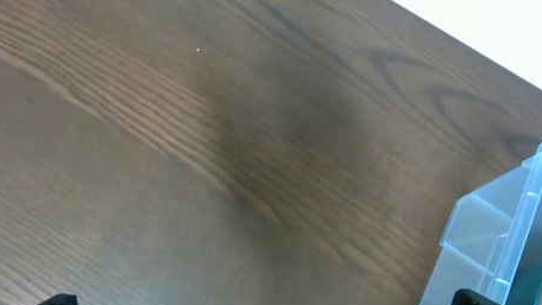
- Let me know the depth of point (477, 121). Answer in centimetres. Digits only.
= 50.1
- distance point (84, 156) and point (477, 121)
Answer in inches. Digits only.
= 18.3
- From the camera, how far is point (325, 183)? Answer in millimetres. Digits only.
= 425
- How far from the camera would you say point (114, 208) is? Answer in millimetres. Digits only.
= 368
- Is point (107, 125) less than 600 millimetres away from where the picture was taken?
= Yes
